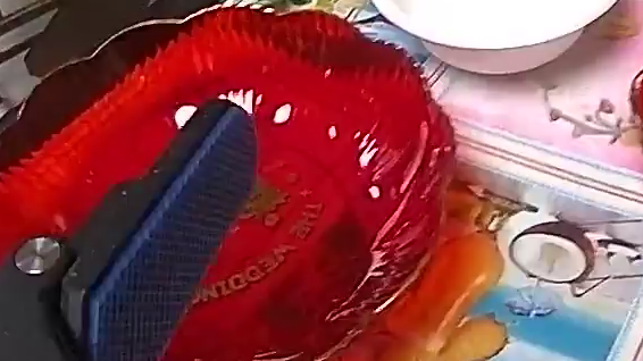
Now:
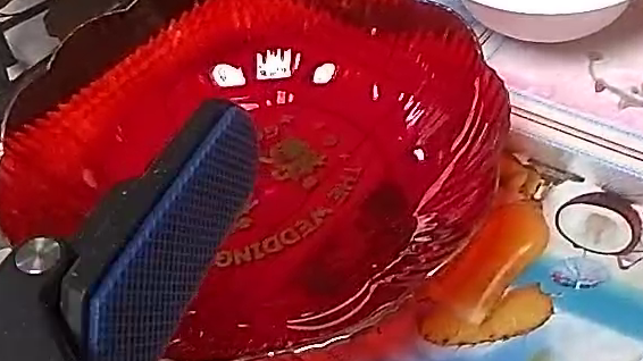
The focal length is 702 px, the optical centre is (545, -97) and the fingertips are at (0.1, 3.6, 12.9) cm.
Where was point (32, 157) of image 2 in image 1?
[6, 203]
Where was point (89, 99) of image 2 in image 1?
[59, 145]
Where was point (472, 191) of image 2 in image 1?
[424, 224]
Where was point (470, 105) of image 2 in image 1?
[420, 141]
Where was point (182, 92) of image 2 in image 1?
[149, 134]
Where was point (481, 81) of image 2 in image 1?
[429, 117]
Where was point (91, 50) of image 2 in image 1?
[60, 98]
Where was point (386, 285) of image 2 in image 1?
[345, 318]
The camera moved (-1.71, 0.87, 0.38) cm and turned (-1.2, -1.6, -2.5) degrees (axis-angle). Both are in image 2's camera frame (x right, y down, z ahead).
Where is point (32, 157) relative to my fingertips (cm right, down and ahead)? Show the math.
Same point in image 1: (6, 203)
Lens distortion: too large to triangulate
Depth by eye ≈ 20.5 cm
Right of the camera ≈ -19.9 cm
Down from the camera ≈ 9.9 cm
Offset = (right, down, depth) - fingertips = (-19.9, 9.9, 20.5) - (0.1, 3.6, 12.9) = (-20.0, 6.3, 7.6) cm
Between the fingers? no
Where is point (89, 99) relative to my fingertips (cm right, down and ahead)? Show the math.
Same point in image 1: (59, 145)
Lens distortion: too large to triangulate
Depth by eye ≈ 25.5 cm
Right of the camera ≈ -20.3 cm
Down from the camera ≈ 8.7 cm
Offset = (right, down, depth) - fingertips = (-20.3, 8.7, 25.5) - (0.1, 3.6, 12.9) = (-20.4, 5.1, 12.6) cm
Between the fingers? no
